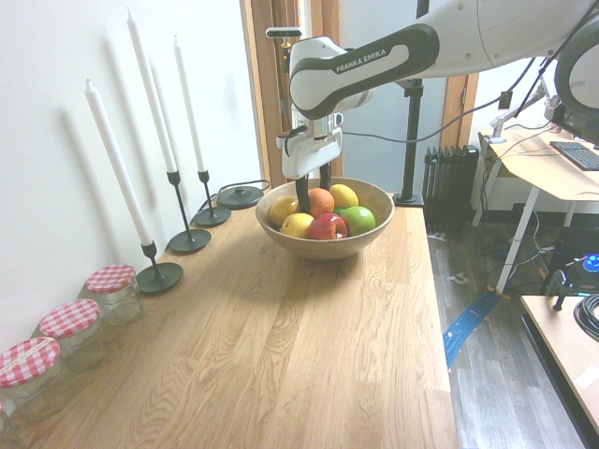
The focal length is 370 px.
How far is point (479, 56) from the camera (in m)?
0.494
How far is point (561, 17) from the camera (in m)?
0.427
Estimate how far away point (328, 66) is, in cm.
57.3
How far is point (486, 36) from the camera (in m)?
0.475
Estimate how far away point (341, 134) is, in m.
0.850
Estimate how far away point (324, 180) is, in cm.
87.2
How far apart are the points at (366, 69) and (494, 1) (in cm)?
17.3
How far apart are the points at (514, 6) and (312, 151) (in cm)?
41.6
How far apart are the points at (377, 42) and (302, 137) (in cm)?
25.8
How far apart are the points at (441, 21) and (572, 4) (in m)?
0.141
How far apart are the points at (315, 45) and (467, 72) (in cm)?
28.1
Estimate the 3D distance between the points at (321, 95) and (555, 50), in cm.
31.3
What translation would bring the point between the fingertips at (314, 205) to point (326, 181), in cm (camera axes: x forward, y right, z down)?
0.5, 2.6, -5.7
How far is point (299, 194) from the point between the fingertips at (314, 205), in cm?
7.3
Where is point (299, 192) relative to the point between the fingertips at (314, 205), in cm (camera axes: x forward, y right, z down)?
-6.3, -3.5, -2.5
